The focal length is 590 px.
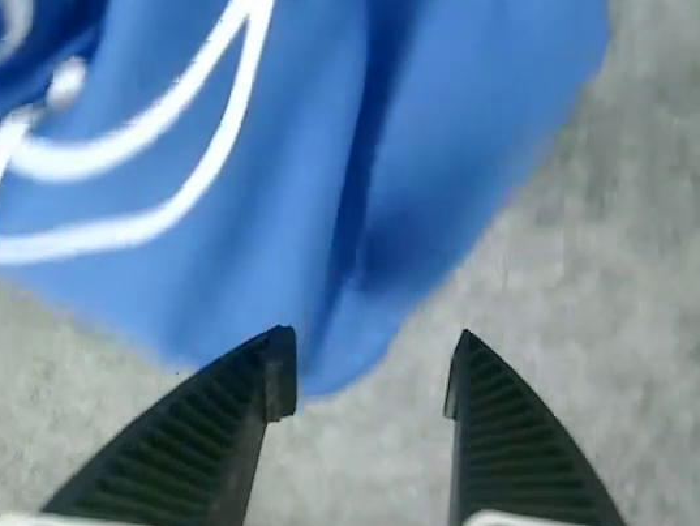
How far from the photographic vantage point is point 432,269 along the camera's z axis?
0.563 ft

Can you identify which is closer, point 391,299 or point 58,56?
point 58,56

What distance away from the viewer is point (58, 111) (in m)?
0.15

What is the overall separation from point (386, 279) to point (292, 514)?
12.4 centimetres

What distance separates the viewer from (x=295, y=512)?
24.2 centimetres

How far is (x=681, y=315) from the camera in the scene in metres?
0.18

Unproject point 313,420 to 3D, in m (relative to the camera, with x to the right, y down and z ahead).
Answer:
(-0.013, 0.057, 0.215)

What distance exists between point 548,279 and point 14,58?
0.511 feet

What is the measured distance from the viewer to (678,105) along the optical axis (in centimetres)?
14.5

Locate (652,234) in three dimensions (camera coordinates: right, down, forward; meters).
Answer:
(0.084, -0.008, 0.165)

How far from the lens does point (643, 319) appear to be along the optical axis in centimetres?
18.2

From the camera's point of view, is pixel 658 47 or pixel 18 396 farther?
pixel 18 396

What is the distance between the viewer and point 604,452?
0.22 metres

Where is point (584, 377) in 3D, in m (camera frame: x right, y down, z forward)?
(0.077, 0.038, 0.197)

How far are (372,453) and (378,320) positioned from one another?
6.7 cm

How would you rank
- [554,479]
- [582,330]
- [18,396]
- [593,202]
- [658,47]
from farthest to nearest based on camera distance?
[18,396]
[582,330]
[593,202]
[658,47]
[554,479]

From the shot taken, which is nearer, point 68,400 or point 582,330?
point 582,330

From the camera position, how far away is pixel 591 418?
20.7 cm

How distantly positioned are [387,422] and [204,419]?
12.3 cm

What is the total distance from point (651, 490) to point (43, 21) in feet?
0.83

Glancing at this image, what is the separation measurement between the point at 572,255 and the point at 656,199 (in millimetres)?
26

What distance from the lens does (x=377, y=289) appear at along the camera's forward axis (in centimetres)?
17.6

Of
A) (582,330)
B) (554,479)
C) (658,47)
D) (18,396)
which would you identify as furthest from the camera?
(18,396)
